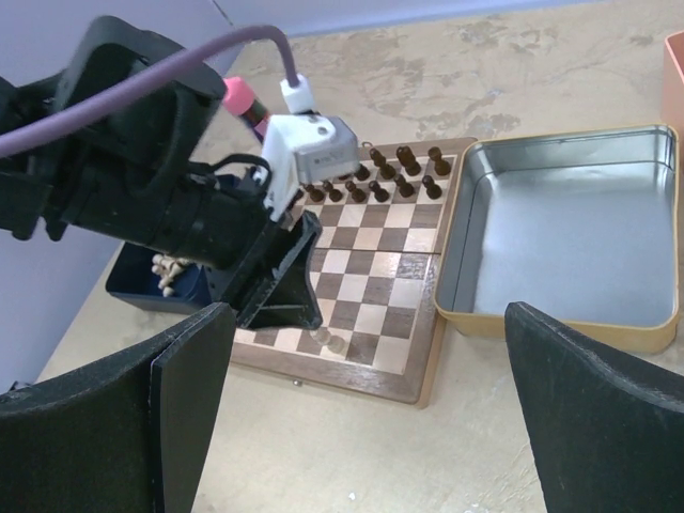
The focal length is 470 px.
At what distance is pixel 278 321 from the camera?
1.212ft

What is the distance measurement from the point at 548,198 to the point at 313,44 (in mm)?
526

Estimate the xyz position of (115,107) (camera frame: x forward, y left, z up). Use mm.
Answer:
(226, 106, 70)

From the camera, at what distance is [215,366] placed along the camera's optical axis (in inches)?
5.29

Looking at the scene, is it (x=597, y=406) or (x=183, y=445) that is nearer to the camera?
(x=597, y=406)

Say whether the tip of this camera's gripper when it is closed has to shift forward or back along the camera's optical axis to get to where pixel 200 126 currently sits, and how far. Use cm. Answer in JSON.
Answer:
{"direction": "forward", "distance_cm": 10.8}

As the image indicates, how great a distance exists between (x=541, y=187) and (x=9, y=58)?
72.2cm

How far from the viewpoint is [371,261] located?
1.589ft

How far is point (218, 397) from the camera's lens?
0.136 meters

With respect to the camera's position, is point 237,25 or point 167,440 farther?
point 237,25

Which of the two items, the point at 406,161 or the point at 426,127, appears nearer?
the point at 406,161

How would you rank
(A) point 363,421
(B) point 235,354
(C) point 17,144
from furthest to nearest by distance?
(B) point 235,354 > (A) point 363,421 > (C) point 17,144

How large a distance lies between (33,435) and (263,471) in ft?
1.460

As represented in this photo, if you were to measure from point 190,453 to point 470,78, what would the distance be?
56.6 cm

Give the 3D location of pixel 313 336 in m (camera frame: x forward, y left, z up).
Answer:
(0.471, 0.028, -0.080)

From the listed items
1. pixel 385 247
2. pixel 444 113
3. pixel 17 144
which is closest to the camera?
pixel 17 144

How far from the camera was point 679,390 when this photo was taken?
0.240 ft

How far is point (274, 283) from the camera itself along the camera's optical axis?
32.7 centimetres

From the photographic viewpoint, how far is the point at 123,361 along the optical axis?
97 mm

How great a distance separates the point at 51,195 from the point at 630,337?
378 millimetres

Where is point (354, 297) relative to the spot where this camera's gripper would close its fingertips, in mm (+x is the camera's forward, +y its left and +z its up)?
(326, -5, -24)

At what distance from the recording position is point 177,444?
0.109 meters

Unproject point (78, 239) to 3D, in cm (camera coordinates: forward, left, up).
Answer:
(78.2, 42.8, 2.7)

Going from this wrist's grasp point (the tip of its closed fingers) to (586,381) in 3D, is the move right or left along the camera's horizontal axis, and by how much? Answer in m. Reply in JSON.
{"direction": "right", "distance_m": 0.041}

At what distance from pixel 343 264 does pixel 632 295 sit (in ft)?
0.898

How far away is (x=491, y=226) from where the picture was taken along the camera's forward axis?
0.460 meters

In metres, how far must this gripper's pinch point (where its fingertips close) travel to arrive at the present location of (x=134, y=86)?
0.163
